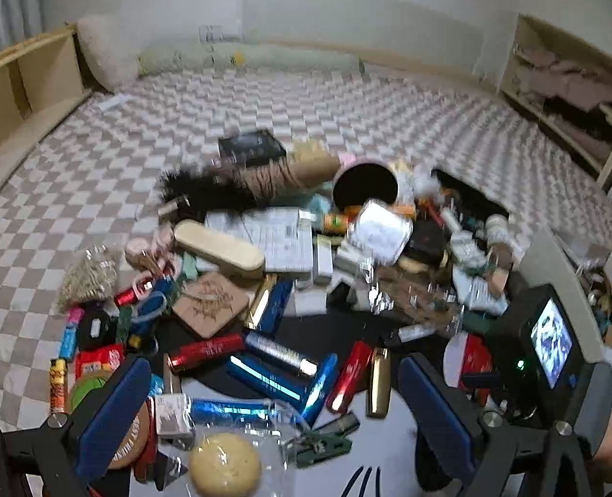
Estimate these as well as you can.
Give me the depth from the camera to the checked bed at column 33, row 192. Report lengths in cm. 39.2 centimetres
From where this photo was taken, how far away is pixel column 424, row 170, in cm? 45.9 centimetres
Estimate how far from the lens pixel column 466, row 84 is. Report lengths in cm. 124.7 centimetres
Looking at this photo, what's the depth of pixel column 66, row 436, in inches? 2.0 inches
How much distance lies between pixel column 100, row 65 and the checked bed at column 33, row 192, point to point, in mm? 574 millimetres
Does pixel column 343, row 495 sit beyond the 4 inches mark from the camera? yes
